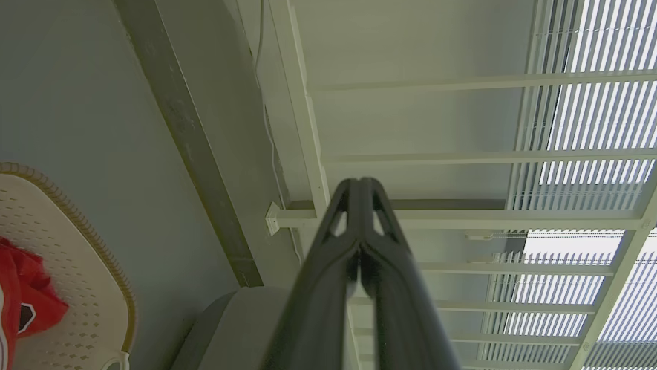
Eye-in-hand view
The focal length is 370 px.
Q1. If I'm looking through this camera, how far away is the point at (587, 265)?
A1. Somewhere near 1.073m.

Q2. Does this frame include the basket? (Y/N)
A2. Y

